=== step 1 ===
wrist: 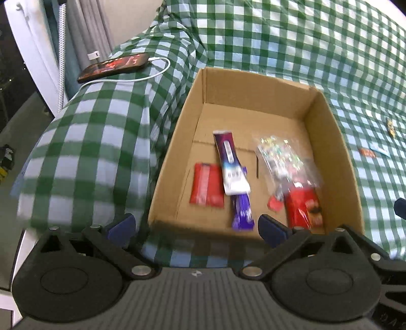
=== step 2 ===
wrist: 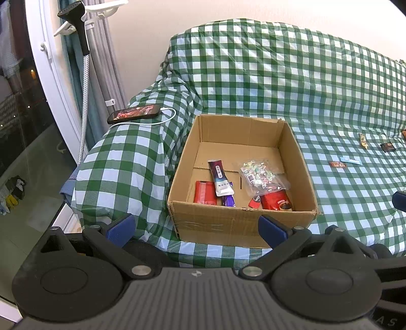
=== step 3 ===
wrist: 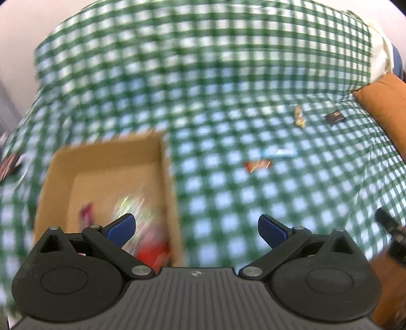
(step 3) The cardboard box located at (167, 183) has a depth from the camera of 12.6 inches.
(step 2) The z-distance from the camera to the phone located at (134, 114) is 20.4 inches.
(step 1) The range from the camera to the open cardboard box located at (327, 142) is 12.0 inches.
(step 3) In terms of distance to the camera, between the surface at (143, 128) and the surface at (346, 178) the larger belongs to the surface at (143, 128).
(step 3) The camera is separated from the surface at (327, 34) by 18.7 inches.
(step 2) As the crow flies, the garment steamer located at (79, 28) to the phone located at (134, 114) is 19.9 inches.
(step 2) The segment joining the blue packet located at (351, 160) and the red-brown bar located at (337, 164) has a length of 3.6 inches.
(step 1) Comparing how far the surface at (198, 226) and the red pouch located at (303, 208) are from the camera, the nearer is the surface at (198, 226).
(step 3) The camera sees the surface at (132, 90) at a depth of 22.0 inches.
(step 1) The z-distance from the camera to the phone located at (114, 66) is 12.8 inches.
